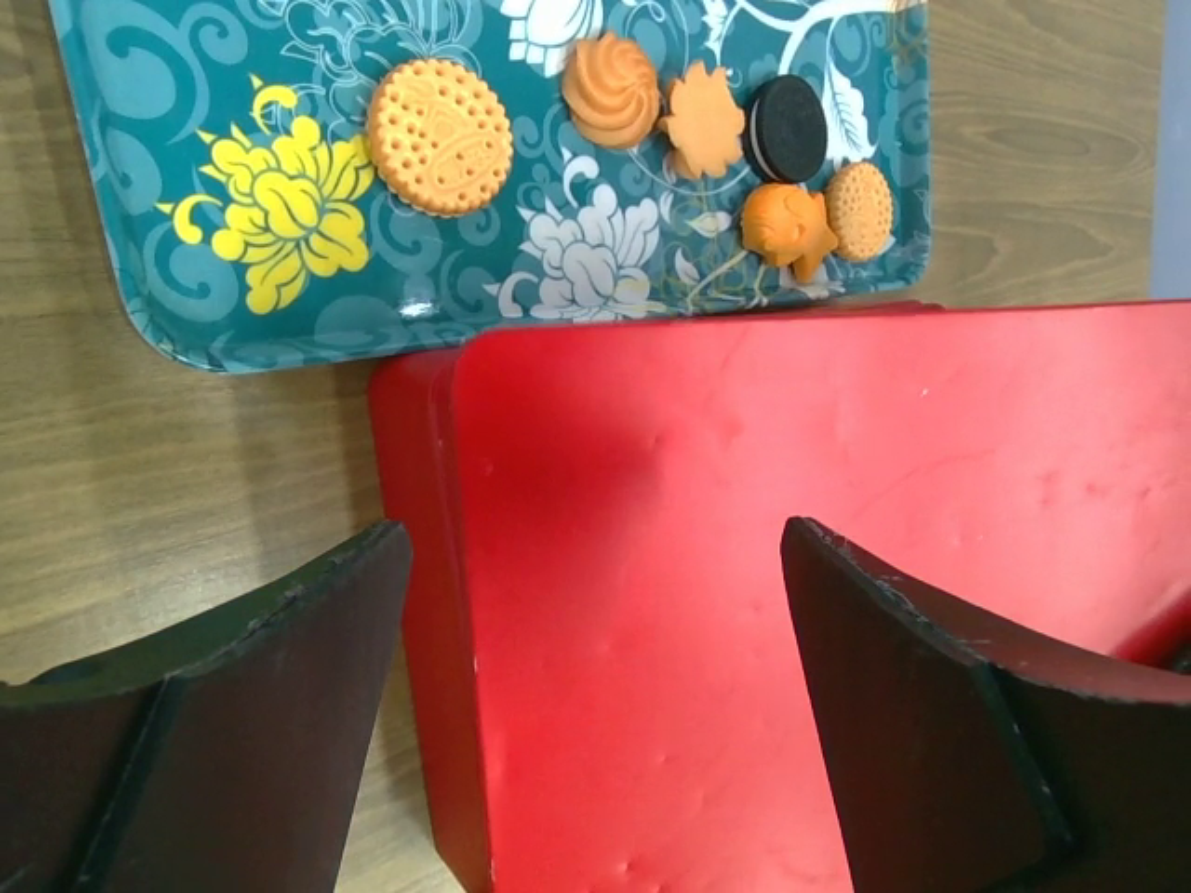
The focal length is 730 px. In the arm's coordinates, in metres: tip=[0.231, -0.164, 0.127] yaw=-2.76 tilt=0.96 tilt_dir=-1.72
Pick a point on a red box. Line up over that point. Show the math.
Red box: at (592, 484)
Going straight down, the gripper lands at: (554, 527)
Gap right in the picture ≈ 0.008 m
Gap up in the picture ≈ 0.010 m
Picture right, in the arm's axes = (cos(yaw), sin(yaw)) = (cos(-2.76), sin(-2.76)) = (-0.928, -0.372)
Picture up, in the arm's axes = (-sin(yaw), cos(yaw)) = (0.372, -0.928)
Move = gap right × picture right + gap up × picture up = 0.008 × (-0.928, -0.372) + 0.010 × (0.372, -0.928) = (-0.004, -0.012) m
Goal = tip + move = (0.231, -0.164) + (-0.004, -0.012) = (0.227, -0.176) m
Length of the move = √((-0.004)² + (-0.012)²) = 0.013 m
Lined up before moving (within 0.02 m)? 0.013 < 0.02, so yes
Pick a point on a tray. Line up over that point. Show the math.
Tray: at (246, 274)
Going straight down, the gripper lands at: (554, 527)
Gap right in the picture ≈ -0.043 m
Gap up in the picture ≈ 0.065 m
Picture right, in the arm's axes = (cos(yaw), sin(yaw)) = (cos(-2.76), sin(-2.76)) = (-0.928, -0.372)
Picture up, in the arm's axes = (-sin(yaw), cos(yaw)) = (0.372, -0.928)
Move = gap right × picture right + gap up × picture up = -0.043 × (-0.928, -0.372) + 0.065 × (0.372, -0.928) = (0.064, -0.044) m
Goal = tip + move = (0.231, -0.164) + (0.064, -0.044) = (0.295, -0.208) m
Length of the move = √(0.064² + (-0.044)²) = 0.078 m
Lined up before moving (within 0.02 m)? 0.078 ≥ 0.02, so no
